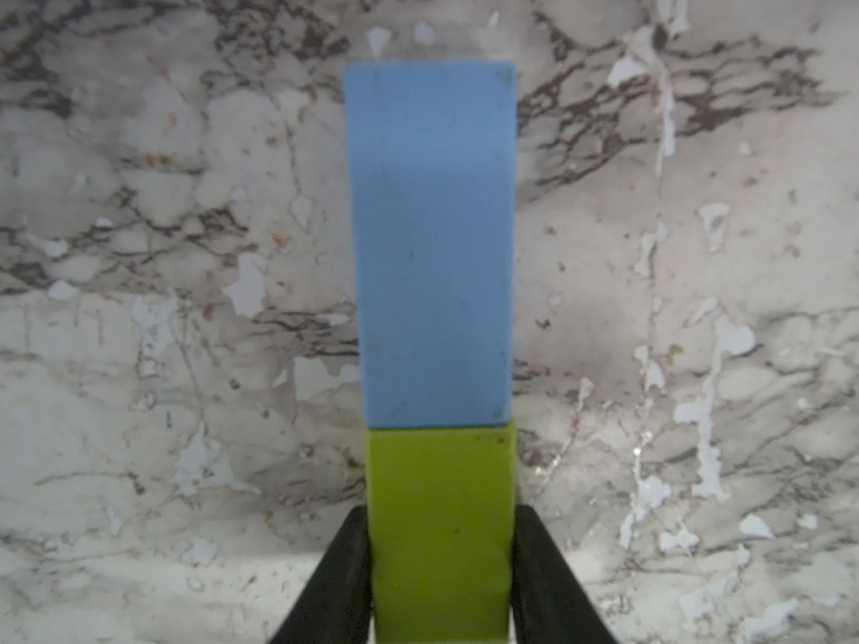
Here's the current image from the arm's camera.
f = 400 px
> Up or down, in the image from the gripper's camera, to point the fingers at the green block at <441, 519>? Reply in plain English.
The gripper, to aim squarely at the green block at <441, 519>, must move in the image up.
